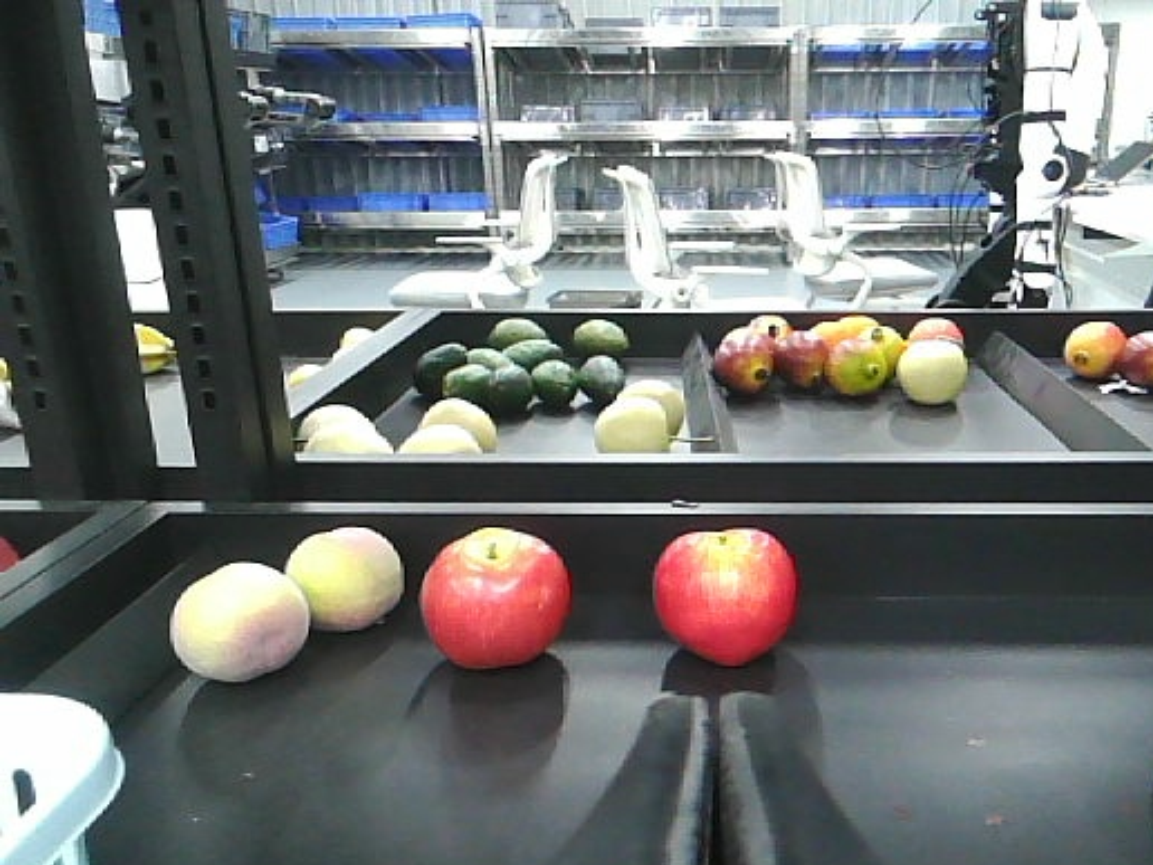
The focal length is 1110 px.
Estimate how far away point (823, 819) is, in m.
0.091
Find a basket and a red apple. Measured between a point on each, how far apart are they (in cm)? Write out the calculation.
Basket: pixel (61, 765), depth: about 38.1 cm
Red apple: pixel (727, 586), depth: about 72.1 cm
Difference across the image: about 23.5 cm
Depth difference = 72.1 - 38.1 = 34.0 cm
Straight-line distance = sqrt(difference across the image^2 + depth difference^2) = sqrt(23.5^2 + 34.0^2) = 41.3 cm
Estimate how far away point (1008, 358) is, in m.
1.479
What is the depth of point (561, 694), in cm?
72.1
